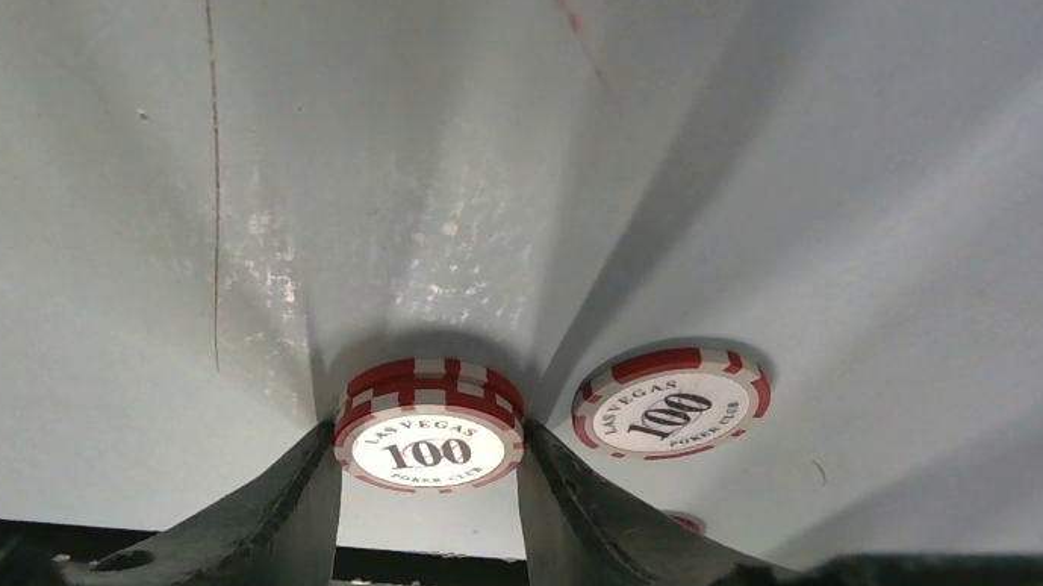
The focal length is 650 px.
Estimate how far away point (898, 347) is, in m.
0.122
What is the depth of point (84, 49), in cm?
7.6
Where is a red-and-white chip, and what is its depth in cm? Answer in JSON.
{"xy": [677, 400], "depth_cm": 13.2}
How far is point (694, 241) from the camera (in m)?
0.101
